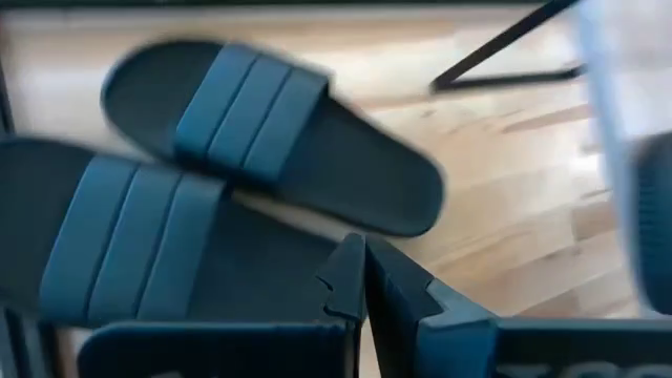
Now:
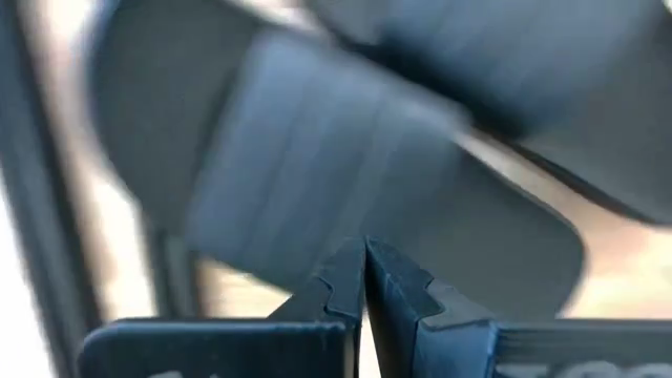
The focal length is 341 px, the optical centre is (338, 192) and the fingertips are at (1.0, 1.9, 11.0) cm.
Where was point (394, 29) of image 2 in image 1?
[181, 145]
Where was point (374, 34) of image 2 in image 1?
[172, 149]
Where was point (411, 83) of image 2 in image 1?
[197, 174]
